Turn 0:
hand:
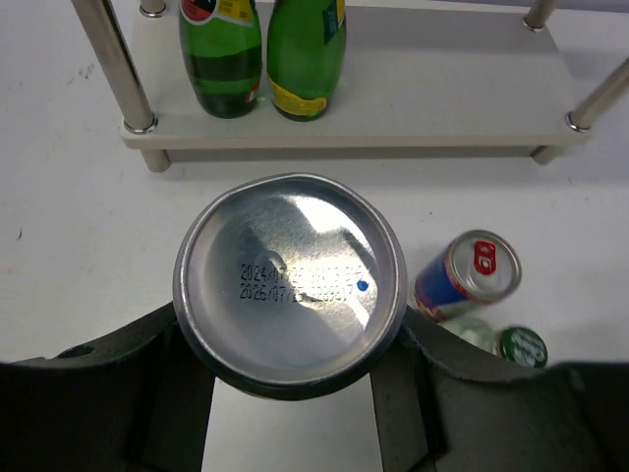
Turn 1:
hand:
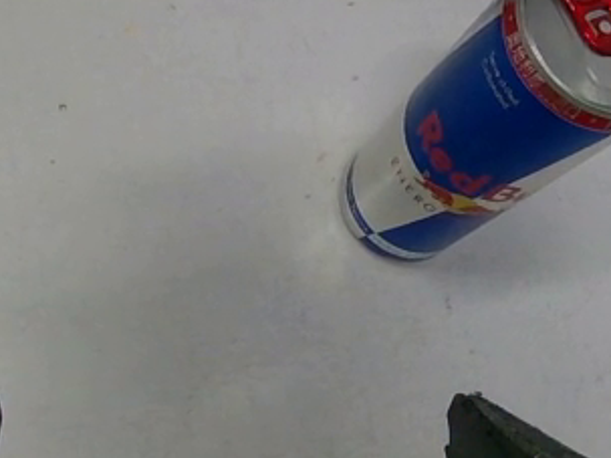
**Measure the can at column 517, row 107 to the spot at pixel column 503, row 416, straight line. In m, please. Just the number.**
0.112

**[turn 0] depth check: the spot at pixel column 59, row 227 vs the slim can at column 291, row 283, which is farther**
spot at pixel column 59, row 227

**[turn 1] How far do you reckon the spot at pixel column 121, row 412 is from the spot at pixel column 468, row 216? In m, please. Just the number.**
0.138

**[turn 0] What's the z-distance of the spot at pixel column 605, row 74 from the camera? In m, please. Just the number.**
0.561

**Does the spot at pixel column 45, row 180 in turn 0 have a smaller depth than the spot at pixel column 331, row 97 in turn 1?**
No.

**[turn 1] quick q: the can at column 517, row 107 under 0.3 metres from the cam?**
Yes.

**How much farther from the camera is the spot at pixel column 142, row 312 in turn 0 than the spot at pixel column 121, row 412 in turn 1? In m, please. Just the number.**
0.079

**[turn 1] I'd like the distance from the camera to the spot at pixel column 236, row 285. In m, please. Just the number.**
0.301

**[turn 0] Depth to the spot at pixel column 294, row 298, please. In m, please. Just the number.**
0.089

